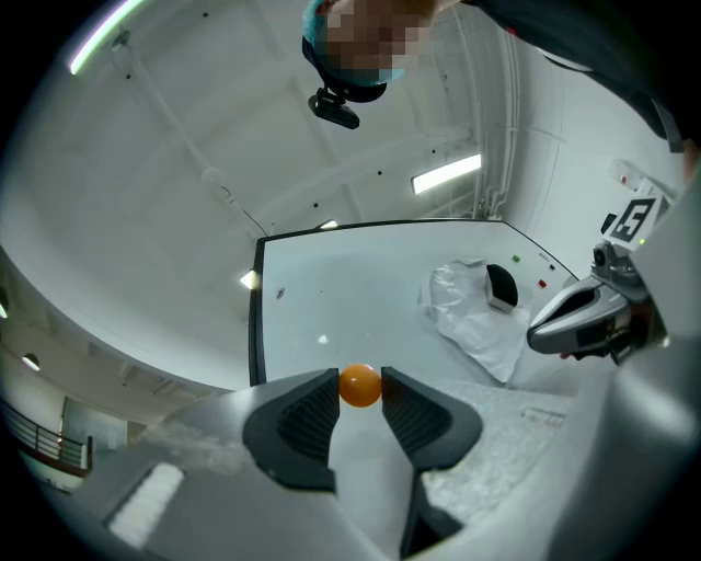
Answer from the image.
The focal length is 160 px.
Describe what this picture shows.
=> A fisheye view from a gripper holding an orange ball, with a whiteboard ahead, a person in a cap with a device on it at the top, another gripper on the right, and a white ceiling with bright lights.
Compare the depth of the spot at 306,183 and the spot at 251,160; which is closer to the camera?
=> The spot at 251,160.
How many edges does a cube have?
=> A cube has 12 edges.
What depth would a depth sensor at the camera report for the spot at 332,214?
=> 2.44 metres.
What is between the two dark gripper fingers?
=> A small orange ball
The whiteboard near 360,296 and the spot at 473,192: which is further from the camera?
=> The spot at 473,192.
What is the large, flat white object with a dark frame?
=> A whiteboard
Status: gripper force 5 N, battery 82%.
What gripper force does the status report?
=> The gripper force is 5 N.
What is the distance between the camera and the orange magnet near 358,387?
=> 0.10 metres.
